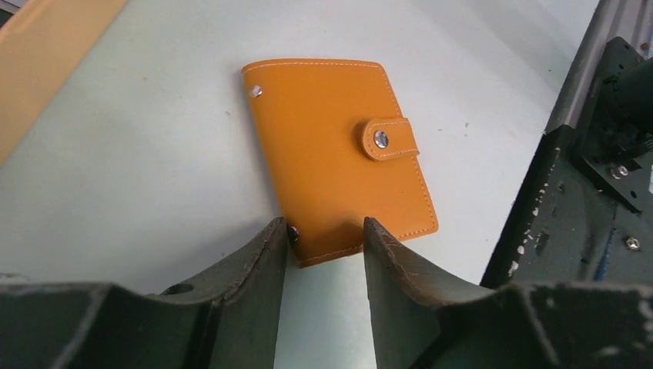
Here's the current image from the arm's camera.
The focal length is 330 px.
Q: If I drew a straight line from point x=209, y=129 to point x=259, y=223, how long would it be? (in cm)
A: Roughly 5.2 centimeters
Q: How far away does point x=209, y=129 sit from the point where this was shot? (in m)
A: Roughly 0.160 meters
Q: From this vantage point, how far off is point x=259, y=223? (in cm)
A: Roughly 15.3 centimeters
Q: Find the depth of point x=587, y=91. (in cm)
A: Roughly 29.3 centimeters
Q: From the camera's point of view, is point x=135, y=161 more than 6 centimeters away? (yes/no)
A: Yes
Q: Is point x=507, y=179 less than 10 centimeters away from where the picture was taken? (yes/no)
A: No
